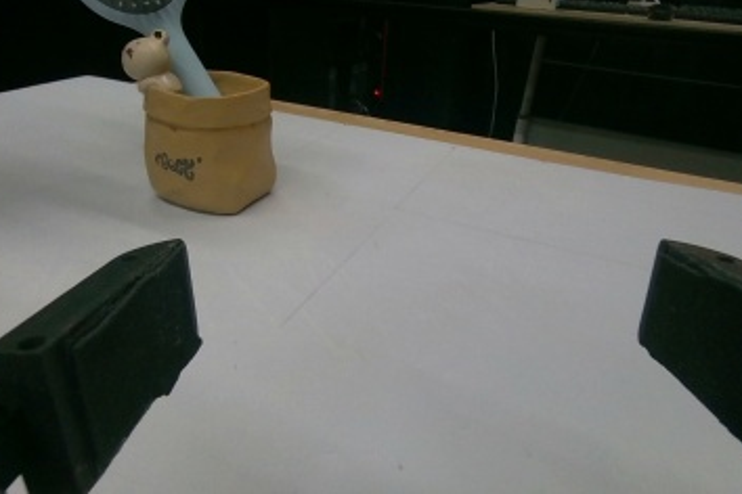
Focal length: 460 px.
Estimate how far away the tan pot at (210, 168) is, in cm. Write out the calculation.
Real span ~ 7.7 cm
Edges: (145, 142), (269, 142)
Span in pixels = 269 - 145 = 124 px
Distance from the camera = focal length * real span / span in pixels = 460 * 7.7 / 124 = 28.6 cm
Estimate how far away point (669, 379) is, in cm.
18.8
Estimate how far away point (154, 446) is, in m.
0.155
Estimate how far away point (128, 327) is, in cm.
6.6
